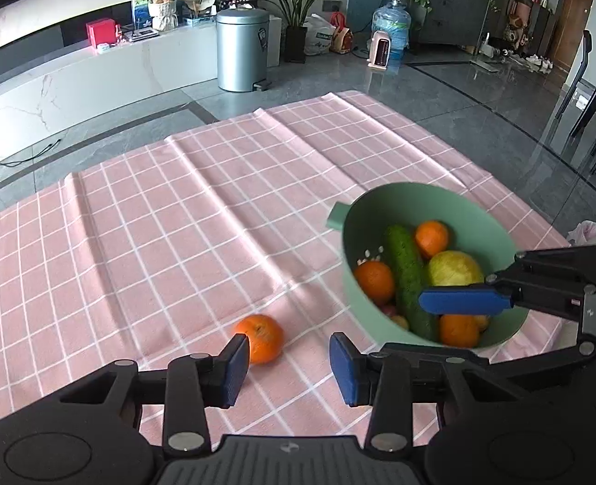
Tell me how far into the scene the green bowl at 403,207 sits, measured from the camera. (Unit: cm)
36.9 centimetres.
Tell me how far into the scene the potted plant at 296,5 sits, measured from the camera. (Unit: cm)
169.6 centimetres.
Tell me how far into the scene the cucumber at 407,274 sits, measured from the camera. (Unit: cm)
31.6 centimetres.
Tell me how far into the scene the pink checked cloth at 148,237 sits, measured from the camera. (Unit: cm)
38.0 centimetres.
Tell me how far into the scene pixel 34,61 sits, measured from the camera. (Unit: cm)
116.2 centimetres.
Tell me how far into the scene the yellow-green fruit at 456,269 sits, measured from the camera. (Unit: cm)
31.0 centimetres.
